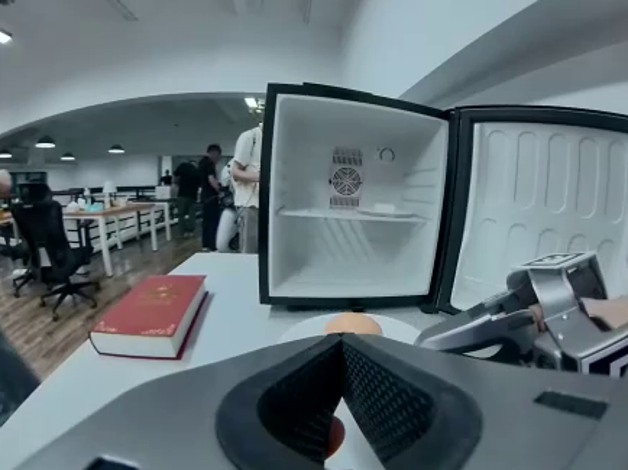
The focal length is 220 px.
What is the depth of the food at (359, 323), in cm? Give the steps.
True size ≈ 5.2 cm
Opposite edges: (327, 322), (378, 324)
Apparent size = √((378 − 327)² + (324 − 322)²) = 51 px
Distance from the camera = focal length × true size / apparent size = 220 × 5.2 / 51 = 22.4 cm
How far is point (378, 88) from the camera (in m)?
1.123
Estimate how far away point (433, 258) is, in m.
0.499
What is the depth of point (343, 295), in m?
0.480
